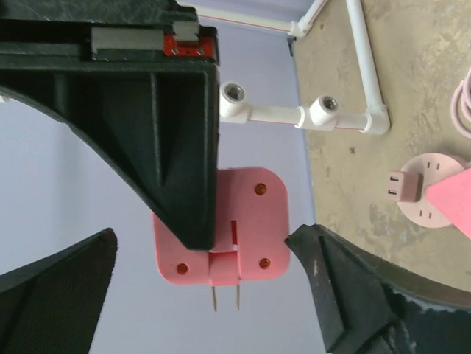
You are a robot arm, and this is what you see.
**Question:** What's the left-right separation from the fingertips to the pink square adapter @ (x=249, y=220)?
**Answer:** 1.6 centimetres to the right

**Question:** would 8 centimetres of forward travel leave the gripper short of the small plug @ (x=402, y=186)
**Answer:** Yes

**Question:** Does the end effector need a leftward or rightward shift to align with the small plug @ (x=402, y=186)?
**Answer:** Right

